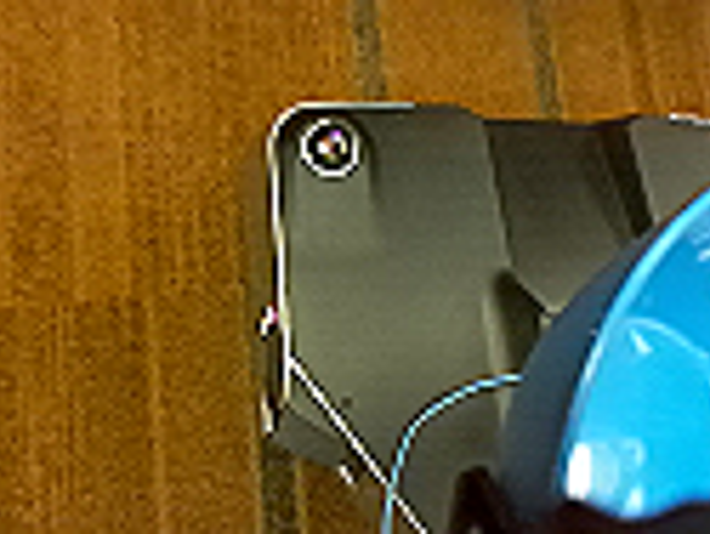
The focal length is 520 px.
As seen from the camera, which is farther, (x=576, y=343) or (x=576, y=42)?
(x=576, y=42)

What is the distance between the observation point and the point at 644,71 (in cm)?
98.3

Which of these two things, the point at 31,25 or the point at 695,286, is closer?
the point at 695,286

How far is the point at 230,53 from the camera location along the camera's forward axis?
789 mm

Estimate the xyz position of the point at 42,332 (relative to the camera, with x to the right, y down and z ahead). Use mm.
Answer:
(-394, 83, 695)

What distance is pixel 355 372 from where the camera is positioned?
439 mm

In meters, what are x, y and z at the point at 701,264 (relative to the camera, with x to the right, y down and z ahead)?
(0.103, -0.001, 0.145)

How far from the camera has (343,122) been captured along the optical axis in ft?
1.607

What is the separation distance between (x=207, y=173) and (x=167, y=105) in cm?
11.1

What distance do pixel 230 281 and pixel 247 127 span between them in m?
0.229

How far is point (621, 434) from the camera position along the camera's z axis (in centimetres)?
15.6

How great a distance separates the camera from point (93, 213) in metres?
0.724

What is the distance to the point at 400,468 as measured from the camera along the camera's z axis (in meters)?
0.417

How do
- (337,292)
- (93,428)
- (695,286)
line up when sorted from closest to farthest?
(695,286), (337,292), (93,428)

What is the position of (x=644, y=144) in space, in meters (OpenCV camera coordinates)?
(0.337, -0.143, 0.571)

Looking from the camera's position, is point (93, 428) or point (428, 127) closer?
point (428, 127)

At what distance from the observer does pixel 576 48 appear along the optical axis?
3.114ft

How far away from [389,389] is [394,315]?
6.5 centimetres

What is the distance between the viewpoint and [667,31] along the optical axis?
1010 millimetres

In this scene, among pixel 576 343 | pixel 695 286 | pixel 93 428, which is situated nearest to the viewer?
pixel 576 343

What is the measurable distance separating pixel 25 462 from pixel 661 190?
2.730 ft

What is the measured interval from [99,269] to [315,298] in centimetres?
40.1

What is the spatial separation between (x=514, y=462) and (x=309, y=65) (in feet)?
2.607
